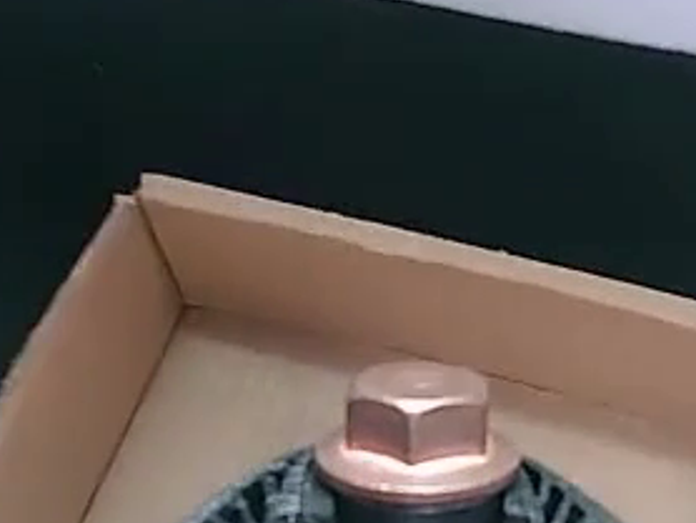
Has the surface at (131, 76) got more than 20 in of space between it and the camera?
No.
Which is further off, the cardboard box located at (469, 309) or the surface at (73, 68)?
the surface at (73, 68)
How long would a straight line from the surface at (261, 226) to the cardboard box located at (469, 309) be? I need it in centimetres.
Somewhere around 4.8 cm.
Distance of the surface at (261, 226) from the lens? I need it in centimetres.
It's roughly 24.6 cm from the lens.
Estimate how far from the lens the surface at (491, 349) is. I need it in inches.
9.6 in, roughly.
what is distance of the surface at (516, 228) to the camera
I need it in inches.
Its depth is about 11.2 in.
